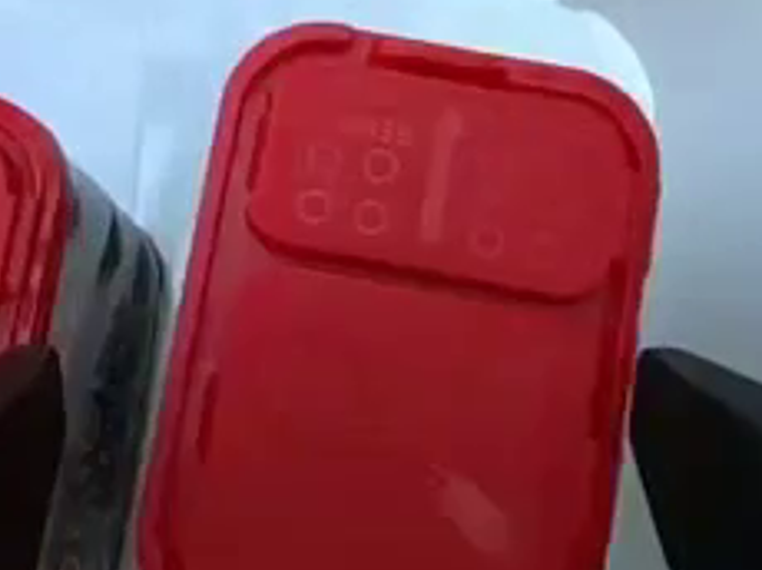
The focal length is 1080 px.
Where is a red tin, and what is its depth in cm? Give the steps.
Position in the image: (389, 359)
Endpoints: (180, 320), (626, 403)
Size in pixels = sqrt((626 - 180)**2 + (403 - 320)**2) = 454 px
True size ~ 4.5 cm
Depth = focal length * true size / size in pixels = 1080 * 4.5 / 454 = 10.7 cm
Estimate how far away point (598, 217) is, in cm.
10.9
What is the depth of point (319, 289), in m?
0.108
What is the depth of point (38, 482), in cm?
9.7
